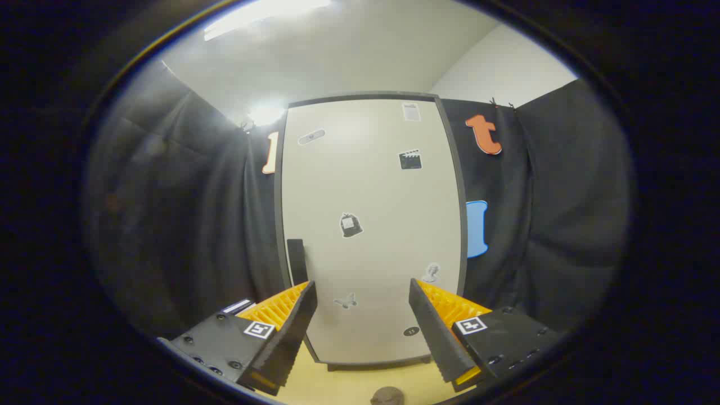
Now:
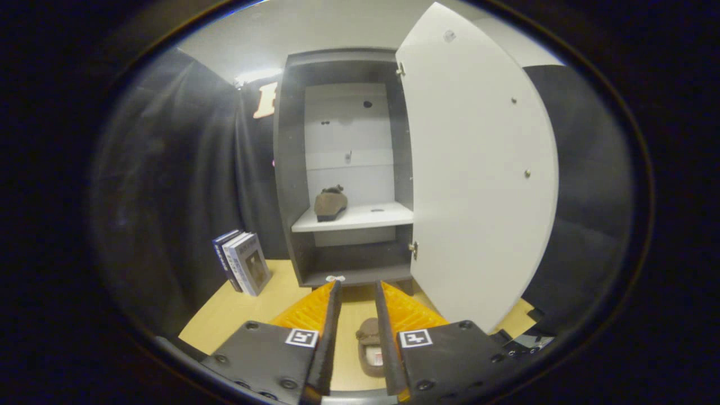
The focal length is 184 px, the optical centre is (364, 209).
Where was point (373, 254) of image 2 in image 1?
hidden
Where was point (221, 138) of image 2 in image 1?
[228, 195]
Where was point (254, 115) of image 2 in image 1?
[263, 168]
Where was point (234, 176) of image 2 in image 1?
[243, 236]
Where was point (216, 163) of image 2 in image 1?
[225, 221]
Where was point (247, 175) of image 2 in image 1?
[256, 237]
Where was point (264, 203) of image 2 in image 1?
[274, 268]
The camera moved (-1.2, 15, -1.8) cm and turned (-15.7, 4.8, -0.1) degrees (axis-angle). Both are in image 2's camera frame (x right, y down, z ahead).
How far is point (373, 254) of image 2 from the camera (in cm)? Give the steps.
In image 1: hidden, so can't triangulate
Estimated depth ~ 66.6 cm
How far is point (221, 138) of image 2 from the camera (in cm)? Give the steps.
In image 1: (228, 195)
Lens distortion: too large to triangulate
Estimated depth ~ 69.6 cm
